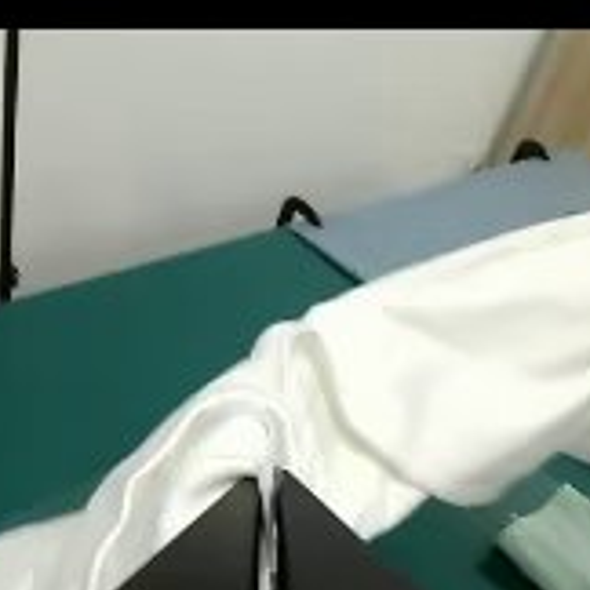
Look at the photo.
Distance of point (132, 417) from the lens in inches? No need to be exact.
40

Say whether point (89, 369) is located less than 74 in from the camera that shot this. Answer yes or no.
yes

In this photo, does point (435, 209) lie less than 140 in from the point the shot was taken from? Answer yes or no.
yes

